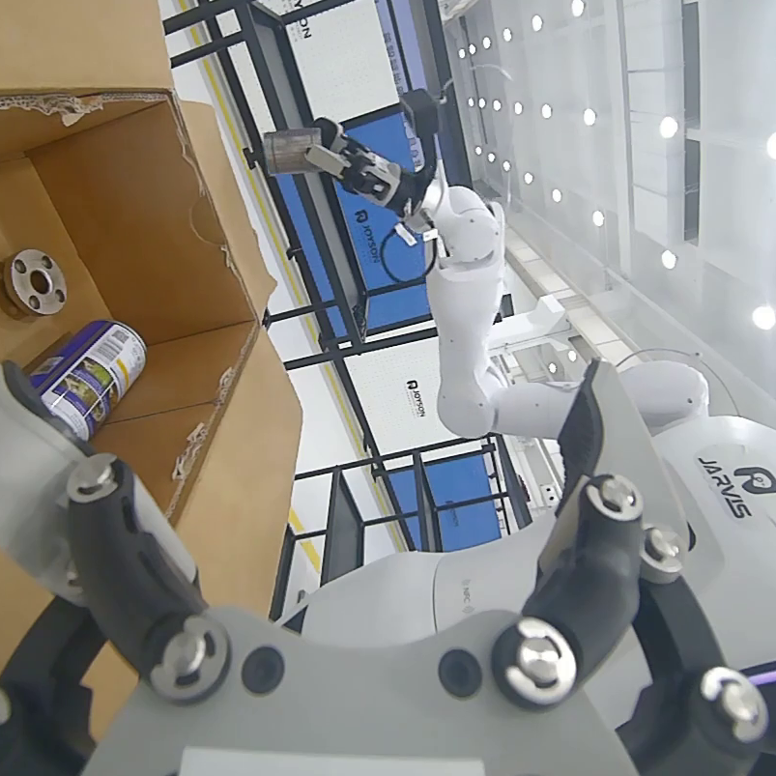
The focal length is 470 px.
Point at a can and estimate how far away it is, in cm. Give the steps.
Pixel: (97, 374)
Edges: (64, 343), (121, 399)
Apparent size = √((121 - 64)² + (399 - 343)²) = 80 px
True size ≈ 6.3 cm
Distance from the camera = focal length × true size / apparent size = 470 × 6.3 / 80 = 37.0 cm
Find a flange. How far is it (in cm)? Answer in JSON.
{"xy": [31, 282], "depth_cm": 37.9}
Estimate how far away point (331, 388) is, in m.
3.49
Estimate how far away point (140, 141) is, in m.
0.41
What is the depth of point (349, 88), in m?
2.77
